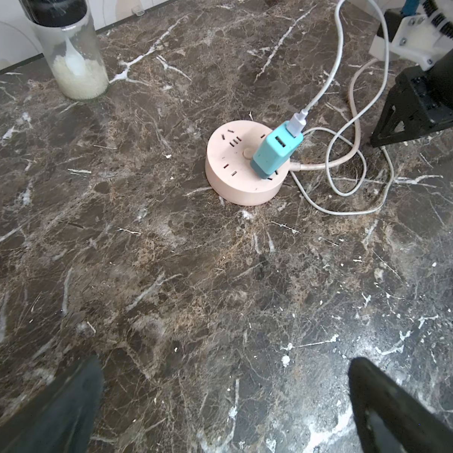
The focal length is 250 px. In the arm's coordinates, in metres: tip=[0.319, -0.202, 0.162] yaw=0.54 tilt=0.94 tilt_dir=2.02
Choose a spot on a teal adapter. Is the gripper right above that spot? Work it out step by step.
Teal adapter: at (273, 151)
Going straight down, the gripper lands at: (205, 364)
Error right in the picture ≈ 0.059 m
Error up in the picture ≈ 0.172 m
Picture right, in the arm's axes = (cos(yaw), sin(yaw)) = (cos(0.54), sin(0.54)) = (0.858, 0.514)
Picture up, in the arm's axes = (-sin(yaw), cos(yaw)) = (-0.514, 0.858)
Move = error right * picture right + error up * picture up = 0.059 * (0.858, 0.514) + 0.172 * (-0.514, 0.858) = (-0.038, 0.178) m
New position = tip + move = (0.319, -0.202) + (-0.038, 0.178) = (0.281, -0.024) m
Distance to move = sqrt((-0.038)^2 + 0.178^2) = 0.182 m
Lined up (within 0.02 m)? 0.182 >= 0.02, so no
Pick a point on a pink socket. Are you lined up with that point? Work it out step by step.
Pink socket: at (228, 176)
Going straight down, the gripper lands at: (205, 364)
Error right in the picture ≈ 0.021 m
Error up in the picture ≈ 0.176 m
Picture right, in the arm's axes = (cos(yaw), sin(yaw)) = (cos(0.54), sin(0.54)) = (0.858, 0.514)
Picture up, in the arm's axes = (-sin(yaw), cos(yaw)) = (-0.514, 0.858)
Move = error right * picture right + error up * picture up = 0.021 * (0.858, 0.514) + 0.176 * (-0.514, 0.858) = (-0.072, 0.162) m
New position = tip + move = (0.319, -0.202) + (-0.072, 0.162) = (0.247, -0.040) m
Distance to move = sqrt((-0.072)^2 + 0.162^2) = 0.177 m
Lined up (within 0.02 m)? 0.177 >= 0.02, so no
